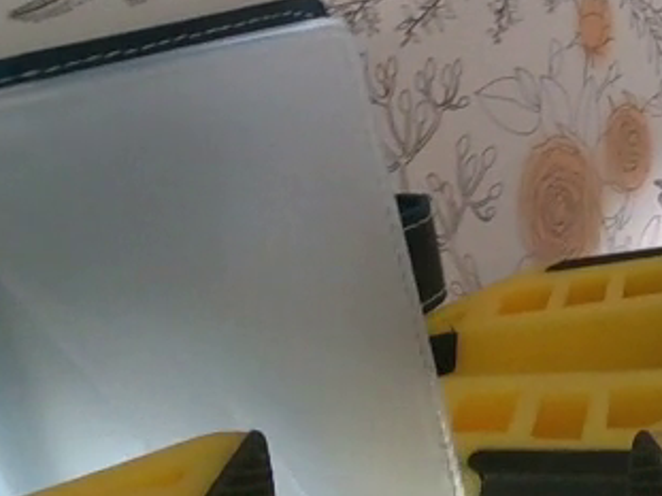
quick q: the point at column 260, row 47 under 30 centimeters from the cam?
Answer:
Yes.
Quick one: depth of the point at column 69, row 350? Use a full sentence.
Answer:
The point at column 69, row 350 lies at roughly 11.2 centimeters from the camera.
Give me the range from the camera to the point at column 152, row 135. Use a full sentence.
Answer:
Along the camera's viewing axis, the point at column 152, row 135 is 11.7 centimeters out.
